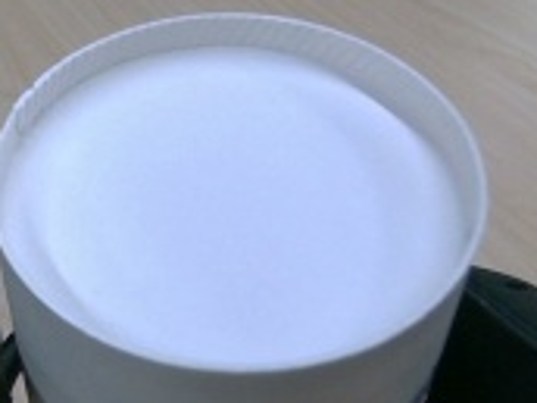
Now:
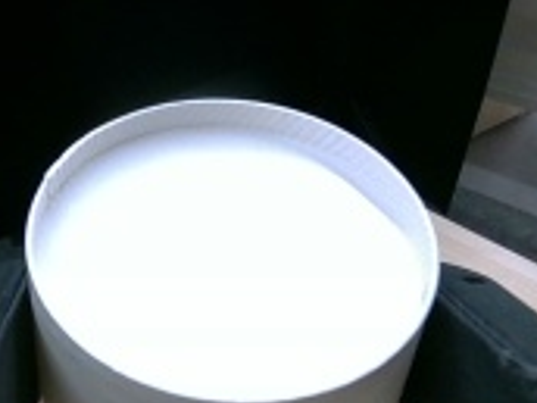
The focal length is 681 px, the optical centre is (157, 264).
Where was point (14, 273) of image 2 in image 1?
on the gripper
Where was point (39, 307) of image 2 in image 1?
on the gripper
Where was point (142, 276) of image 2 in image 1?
moved
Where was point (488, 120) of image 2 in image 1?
out of view
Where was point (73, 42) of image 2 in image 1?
out of view
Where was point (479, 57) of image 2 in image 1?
out of view
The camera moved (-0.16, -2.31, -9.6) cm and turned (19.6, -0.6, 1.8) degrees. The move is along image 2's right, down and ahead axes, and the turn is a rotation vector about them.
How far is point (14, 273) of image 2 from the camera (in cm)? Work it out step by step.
Same point in image 1: it moves with the camera, so can't triangulate
Depth ≈ 9.6 cm
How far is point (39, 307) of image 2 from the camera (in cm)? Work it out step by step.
Same point in image 1: it moves with the camera, so can't triangulate
Depth ≈ 8.1 cm
